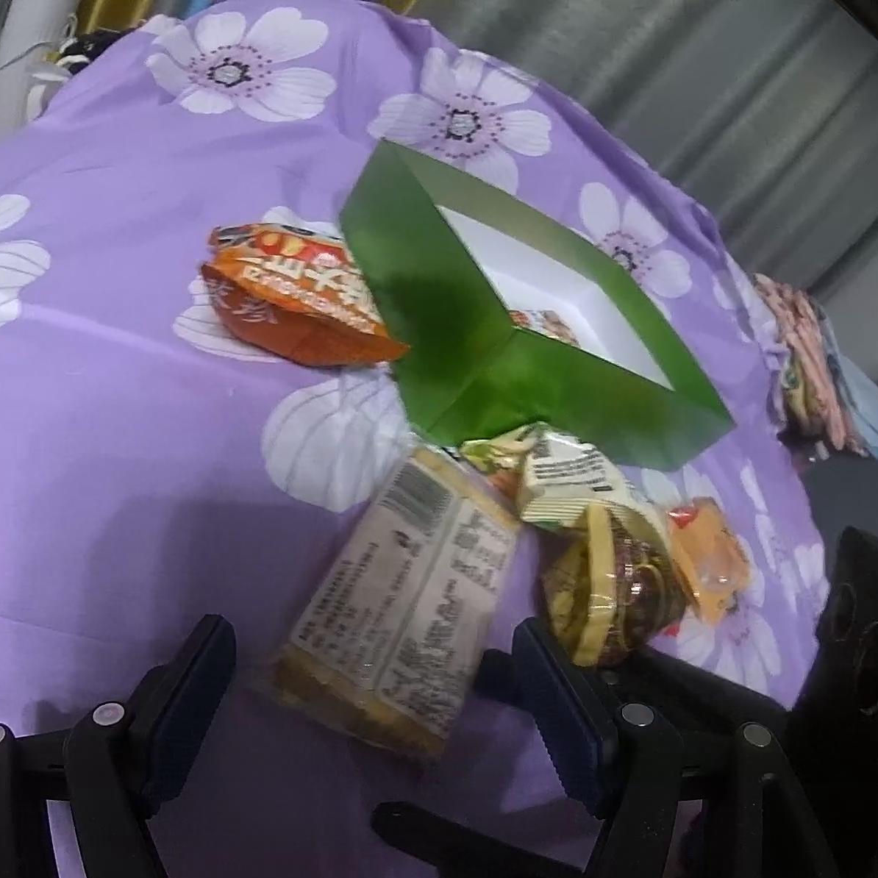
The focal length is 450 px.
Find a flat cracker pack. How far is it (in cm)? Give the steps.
Position in the image: (407, 614)
Edge pixels: (332, 563), (486, 640)
Size in pixels = √((486 - 332)² + (640 - 563)²) = 172 px
Physical size ≈ 5.3 cm
Distance from the camera = focal length · physical size / size in pixels = 450 · 5.3 / 172 = 13.9 cm
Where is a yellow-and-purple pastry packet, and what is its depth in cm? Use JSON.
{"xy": [609, 595], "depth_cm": 14.1}
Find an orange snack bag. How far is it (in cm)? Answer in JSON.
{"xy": [301, 300], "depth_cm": 14.8}
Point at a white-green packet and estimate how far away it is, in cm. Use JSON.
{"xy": [573, 479], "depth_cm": 17.0}
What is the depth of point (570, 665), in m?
0.089
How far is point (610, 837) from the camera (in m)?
0.045
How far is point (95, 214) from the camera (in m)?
0.166
